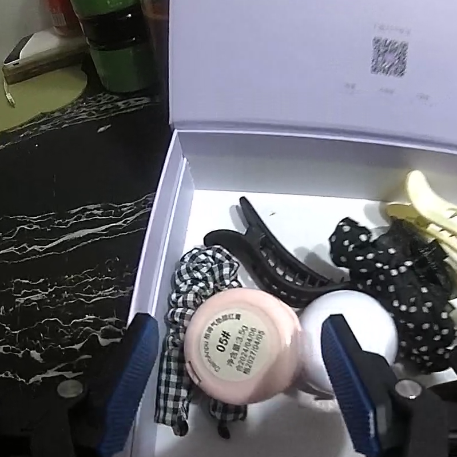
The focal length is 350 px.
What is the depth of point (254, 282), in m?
0.195
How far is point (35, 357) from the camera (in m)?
0.178
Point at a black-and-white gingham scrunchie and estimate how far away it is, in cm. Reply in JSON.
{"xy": [209, 270], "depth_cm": 17.7}
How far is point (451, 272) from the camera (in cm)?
17.3
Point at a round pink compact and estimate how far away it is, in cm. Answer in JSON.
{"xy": [241, 348], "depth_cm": 13.3}
